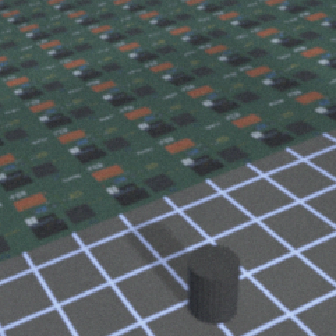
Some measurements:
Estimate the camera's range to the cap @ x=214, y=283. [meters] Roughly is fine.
around 0.22 meters
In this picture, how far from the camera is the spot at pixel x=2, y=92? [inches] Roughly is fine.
around 77 inches
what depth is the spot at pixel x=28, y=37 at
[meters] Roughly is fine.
around 2.36 meters
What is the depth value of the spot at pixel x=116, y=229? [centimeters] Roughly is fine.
around 28 centimeters
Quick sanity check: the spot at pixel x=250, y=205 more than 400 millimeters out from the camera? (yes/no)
no
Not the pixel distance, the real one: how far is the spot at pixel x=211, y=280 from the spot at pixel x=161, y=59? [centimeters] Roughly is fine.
around 195 centimeters
